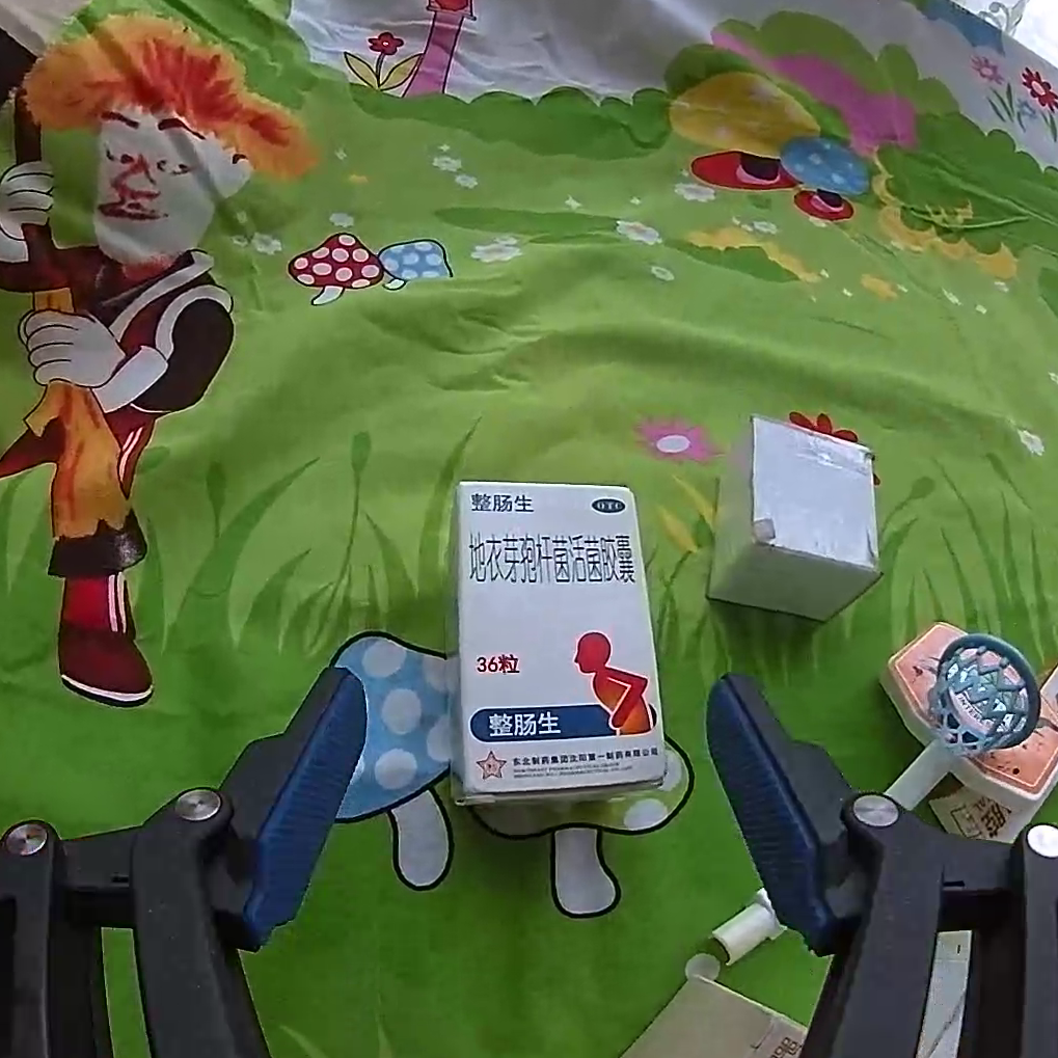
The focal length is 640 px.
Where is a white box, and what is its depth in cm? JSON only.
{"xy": [558, 680], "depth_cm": 12.3}
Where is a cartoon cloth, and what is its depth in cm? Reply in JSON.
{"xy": [656, 173], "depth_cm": 28.2}
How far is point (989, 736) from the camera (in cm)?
12.2
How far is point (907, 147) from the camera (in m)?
0.301
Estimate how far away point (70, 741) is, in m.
0.124
